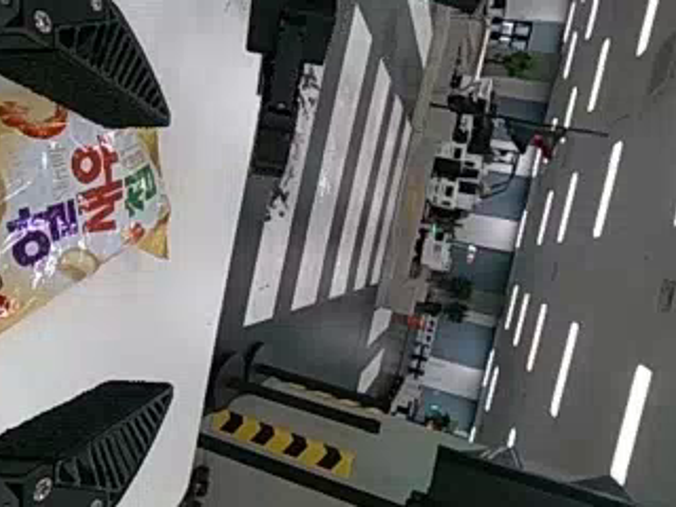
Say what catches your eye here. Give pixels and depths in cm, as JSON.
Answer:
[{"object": "bag", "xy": [51, 212], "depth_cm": 33.8}]

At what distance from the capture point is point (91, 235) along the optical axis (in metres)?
0.38

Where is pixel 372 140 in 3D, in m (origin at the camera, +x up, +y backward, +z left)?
(1.097, -4.443, -0.336)

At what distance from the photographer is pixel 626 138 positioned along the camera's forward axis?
564.9 centimetres

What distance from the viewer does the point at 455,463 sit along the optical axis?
1566 millimetres

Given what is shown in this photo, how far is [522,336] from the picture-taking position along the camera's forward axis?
31.490 ft

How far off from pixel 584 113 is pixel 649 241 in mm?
5151

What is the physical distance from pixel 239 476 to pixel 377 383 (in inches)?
267.28

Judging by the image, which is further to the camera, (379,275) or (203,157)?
(379,275)

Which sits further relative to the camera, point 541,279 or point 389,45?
point 541,279

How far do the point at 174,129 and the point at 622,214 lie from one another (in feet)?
18.92

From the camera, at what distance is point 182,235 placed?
612 mm

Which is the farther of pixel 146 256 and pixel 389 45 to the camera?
pixel 389 45

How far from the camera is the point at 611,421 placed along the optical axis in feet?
13.50

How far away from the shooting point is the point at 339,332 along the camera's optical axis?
499.9 cm

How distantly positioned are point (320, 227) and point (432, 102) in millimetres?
3913

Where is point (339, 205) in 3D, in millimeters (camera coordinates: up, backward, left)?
(406, -3923, -8)

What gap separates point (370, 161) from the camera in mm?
4572
